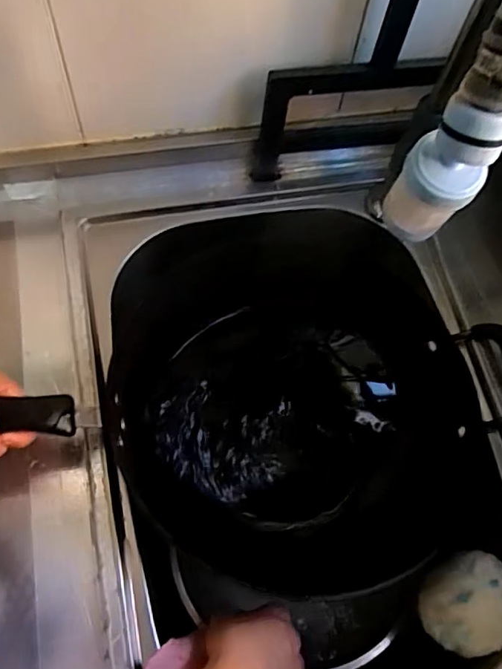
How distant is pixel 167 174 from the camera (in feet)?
1.86

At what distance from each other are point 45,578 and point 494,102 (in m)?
0.53

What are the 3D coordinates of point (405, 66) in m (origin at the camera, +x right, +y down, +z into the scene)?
(0.130, -0.221, 0.506)

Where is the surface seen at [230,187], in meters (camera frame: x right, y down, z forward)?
(-0.024, -0.143, 0.580)

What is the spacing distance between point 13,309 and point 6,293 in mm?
21

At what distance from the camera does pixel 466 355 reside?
517 mm

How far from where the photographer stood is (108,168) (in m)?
0.55

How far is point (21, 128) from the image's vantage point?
49.7 cm

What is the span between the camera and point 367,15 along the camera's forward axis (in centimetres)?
48.8

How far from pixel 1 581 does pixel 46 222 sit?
1.207 ft

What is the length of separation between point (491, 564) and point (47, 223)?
54.1 cm

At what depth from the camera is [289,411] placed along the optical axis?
0.53 metres

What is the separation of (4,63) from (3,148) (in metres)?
0.08

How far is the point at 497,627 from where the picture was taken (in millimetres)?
401

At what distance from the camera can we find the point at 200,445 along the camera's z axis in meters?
0.50

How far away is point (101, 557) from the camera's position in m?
0.40

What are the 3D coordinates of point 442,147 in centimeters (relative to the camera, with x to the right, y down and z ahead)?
(10.1, -9.6, 31.1)
